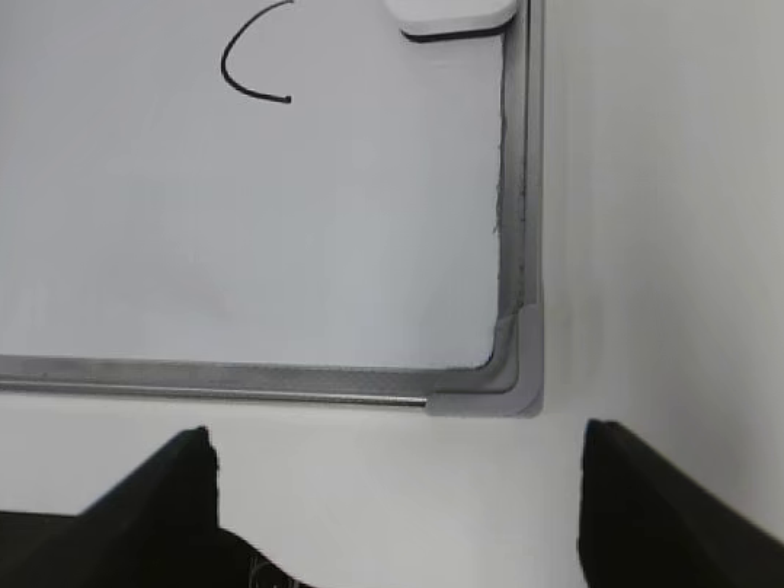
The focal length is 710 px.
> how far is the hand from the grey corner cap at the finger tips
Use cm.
18
